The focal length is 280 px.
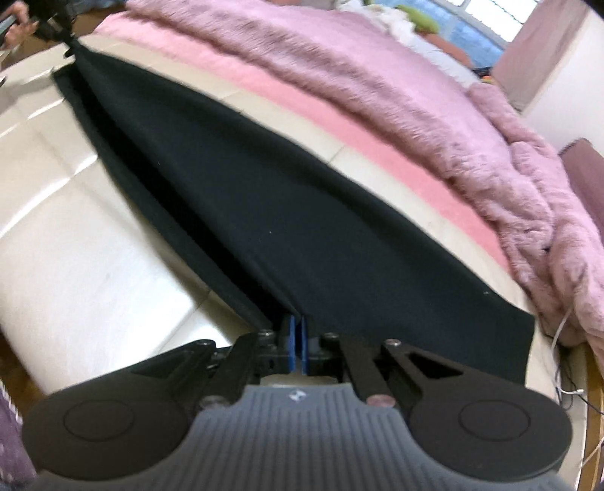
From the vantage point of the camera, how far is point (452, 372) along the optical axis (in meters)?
0.06

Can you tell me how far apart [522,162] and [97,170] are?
1184 mm

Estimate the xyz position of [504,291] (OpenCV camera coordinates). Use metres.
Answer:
(0.341, 0.063, 0.373)

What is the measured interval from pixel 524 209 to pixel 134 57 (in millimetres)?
853

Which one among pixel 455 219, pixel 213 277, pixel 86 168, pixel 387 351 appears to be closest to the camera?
pixel 387 351

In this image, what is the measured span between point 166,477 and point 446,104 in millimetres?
1066

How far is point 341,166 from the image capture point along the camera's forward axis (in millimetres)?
384

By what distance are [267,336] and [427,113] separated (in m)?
0.52

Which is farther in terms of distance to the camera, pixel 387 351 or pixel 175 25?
pixel 175 25

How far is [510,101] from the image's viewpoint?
1.44 m

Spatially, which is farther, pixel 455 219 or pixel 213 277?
pixel 455 219

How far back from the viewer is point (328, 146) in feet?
1.34

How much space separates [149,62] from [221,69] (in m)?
0.15

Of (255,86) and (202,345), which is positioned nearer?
(202,345)

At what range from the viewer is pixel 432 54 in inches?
61.89

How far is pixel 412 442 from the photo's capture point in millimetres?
41

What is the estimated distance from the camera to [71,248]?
0.18 m

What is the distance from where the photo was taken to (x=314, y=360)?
89 mm

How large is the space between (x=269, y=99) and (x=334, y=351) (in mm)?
472

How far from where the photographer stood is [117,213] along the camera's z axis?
0.21 m

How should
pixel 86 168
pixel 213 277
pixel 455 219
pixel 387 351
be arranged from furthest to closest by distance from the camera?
pixel 455 219, pixel 86 168, pixel 213 277, pixel 387 351

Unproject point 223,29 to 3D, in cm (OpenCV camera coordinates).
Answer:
(-16.5, -49.2, 45.9)

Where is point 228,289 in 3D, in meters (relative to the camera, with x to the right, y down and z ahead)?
(-0.043, 0.022, 0.169)
